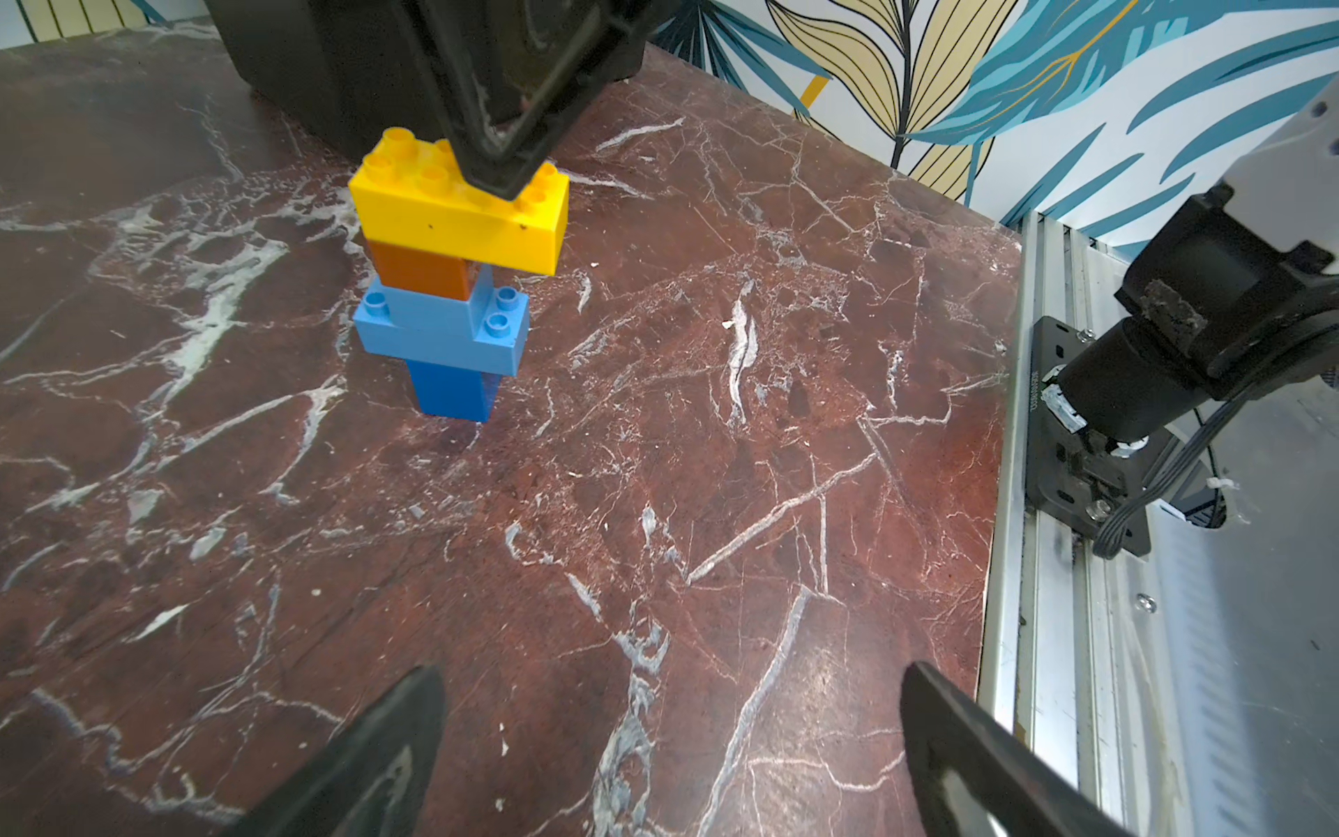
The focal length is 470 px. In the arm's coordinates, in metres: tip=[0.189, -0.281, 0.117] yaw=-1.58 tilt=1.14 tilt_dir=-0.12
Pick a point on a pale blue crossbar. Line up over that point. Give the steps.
Pale blue crossbar: at (441, 329)
Where the gripper would land: (605, 737)
Gap right in the picture ≈ -0.084 m
Gap up in the picture ≈ 0.125 m
Picture right, in the arm's axes = (cos(yaw), sin(yaw)) = (cos(-1.58), sin(-1.58)) = (-0.009, -1.000)
Picture up, in the arm's axes = (-sin(yaw), cos(yaw)) = (1.000, -0.009)
Move = gap right · picture right + gap up · picture up = -0.084 · (-0.009, -1.000) + 0.125 · (1.000, -0.009) = (0.126, 0.083) m
Goal = tip + move = (0.189, -0.281) + (0.126, 0.083) = (0.315, -0.198) m
Distance to move = √(0.126² + 0.083²) = 0.151 m
Already lined up (within 0.02 m)? 0.151 ≥ 0.02, so no
